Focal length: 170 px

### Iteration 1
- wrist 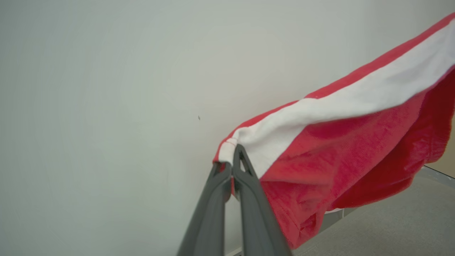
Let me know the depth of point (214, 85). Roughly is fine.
12 inches
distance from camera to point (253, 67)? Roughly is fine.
12 inches

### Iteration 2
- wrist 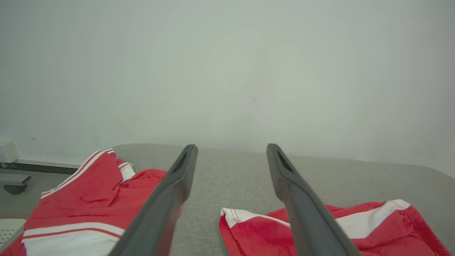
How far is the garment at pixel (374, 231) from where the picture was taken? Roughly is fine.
9 inches
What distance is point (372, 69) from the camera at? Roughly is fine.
25 inches
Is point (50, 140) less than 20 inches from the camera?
no
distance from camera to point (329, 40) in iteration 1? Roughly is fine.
14 inches
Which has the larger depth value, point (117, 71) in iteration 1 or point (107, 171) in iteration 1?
point (107, 171) in iteration 1
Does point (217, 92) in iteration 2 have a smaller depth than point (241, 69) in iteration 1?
no
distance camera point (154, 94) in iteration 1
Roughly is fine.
11 inches
